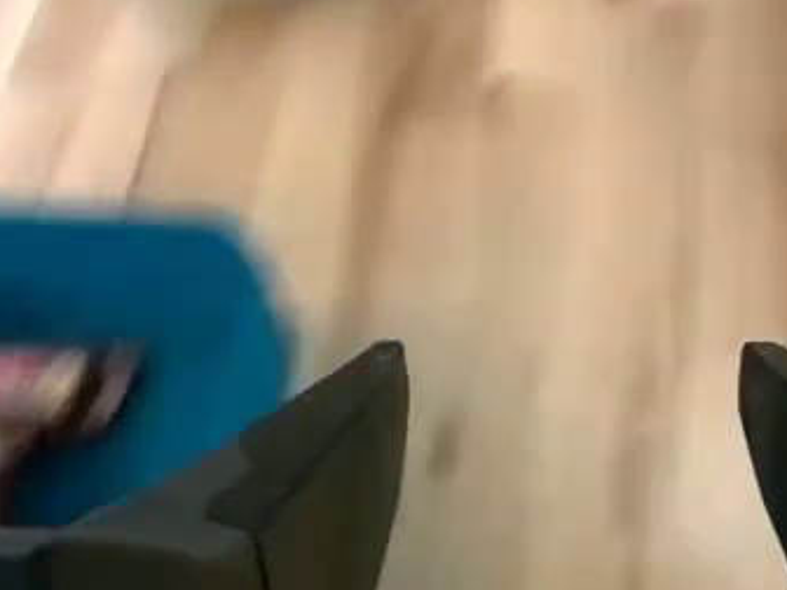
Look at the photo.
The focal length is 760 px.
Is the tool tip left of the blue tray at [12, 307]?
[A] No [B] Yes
A
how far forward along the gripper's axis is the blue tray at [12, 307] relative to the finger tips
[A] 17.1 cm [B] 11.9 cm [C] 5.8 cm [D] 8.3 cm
A
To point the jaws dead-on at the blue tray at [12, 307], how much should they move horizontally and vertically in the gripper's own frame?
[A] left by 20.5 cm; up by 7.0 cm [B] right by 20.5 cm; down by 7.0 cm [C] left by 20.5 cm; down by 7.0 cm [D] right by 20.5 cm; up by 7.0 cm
C
